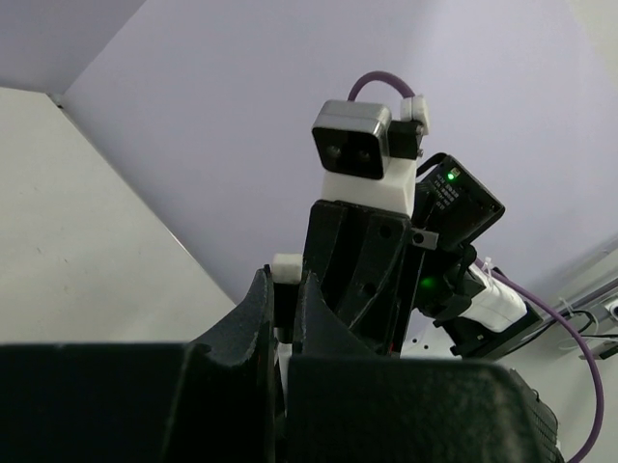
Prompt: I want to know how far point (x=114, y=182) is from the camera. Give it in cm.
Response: around 74.2 centimetres

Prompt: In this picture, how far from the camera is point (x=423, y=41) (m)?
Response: around 0.711 metres

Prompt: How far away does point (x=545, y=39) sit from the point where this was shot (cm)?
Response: around 69.0 centimetres

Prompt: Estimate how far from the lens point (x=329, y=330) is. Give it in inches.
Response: around 3.5 inches

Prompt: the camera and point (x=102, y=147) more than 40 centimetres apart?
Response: yes

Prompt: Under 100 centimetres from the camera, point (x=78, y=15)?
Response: yes

